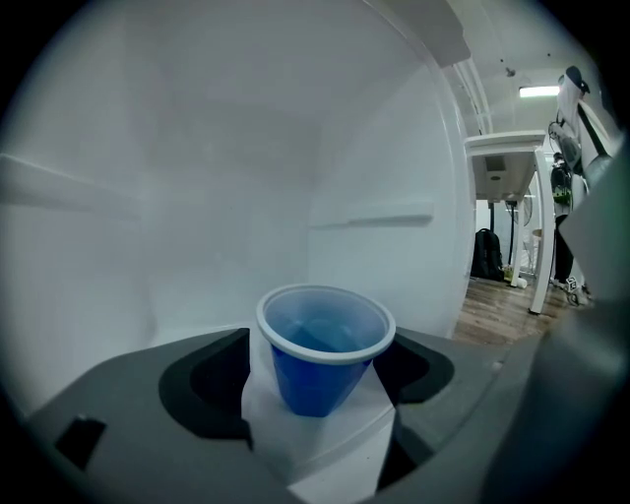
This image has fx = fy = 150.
depth of the spot at pixel column 418, row 275 ... 89mm
the spot at pixel column 238, row 154 range from camera ... 133mm
real distance the spot at pixel column 452, row 248 to the spot at pixel column 295, row 224 ... 155mm
viewer distance to the spot at pixel column 295, row 224 ... 179mm
the spot at pixel column 393, row 160 depth estimate ... 98mm
farthest of the spot at pixel column 295, row 194 and the spot at pixel column 452, row 248 ... the spot at pixel column 295, row 194
